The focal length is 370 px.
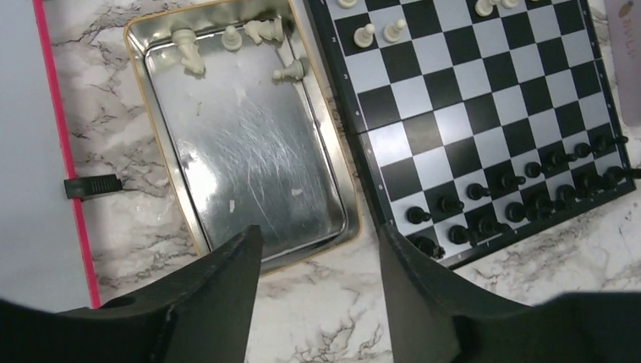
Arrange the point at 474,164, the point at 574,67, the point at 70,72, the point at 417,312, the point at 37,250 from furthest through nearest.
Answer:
the point at 574,67 → the point at 474,164 → the point at 70,72 → the point at 37,250 → the point at 417,312

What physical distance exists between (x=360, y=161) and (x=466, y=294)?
0.784 ft

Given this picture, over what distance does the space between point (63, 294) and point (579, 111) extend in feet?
1.52

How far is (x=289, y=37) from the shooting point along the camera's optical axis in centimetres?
30.4

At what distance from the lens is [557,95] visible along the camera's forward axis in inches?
13.65

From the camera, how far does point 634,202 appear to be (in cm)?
38.5

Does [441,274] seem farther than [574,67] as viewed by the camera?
No

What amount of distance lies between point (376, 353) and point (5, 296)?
272 mm

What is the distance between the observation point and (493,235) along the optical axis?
12.95 inches

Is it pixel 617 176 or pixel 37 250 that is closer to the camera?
pixel 37 250

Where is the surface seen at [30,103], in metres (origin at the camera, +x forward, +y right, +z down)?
(0.245, -0.188, -0.050)

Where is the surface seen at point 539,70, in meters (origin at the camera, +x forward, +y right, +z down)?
(0.343, 0.211, -0.107)

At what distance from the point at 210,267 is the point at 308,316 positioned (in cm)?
23.6

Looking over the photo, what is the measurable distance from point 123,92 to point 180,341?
27.0 centimetres

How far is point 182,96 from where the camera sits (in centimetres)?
29.2

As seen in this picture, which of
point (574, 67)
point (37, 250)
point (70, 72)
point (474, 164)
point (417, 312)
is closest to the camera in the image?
point (417, 312)

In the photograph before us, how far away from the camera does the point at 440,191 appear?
0.32 meters

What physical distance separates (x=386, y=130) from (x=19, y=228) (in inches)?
10.41

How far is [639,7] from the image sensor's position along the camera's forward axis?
0.35 metres

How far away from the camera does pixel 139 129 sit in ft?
0.96

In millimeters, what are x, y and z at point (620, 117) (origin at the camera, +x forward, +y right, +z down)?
(383, 328, -70)

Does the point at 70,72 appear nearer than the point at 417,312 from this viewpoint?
No

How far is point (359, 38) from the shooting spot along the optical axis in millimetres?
302
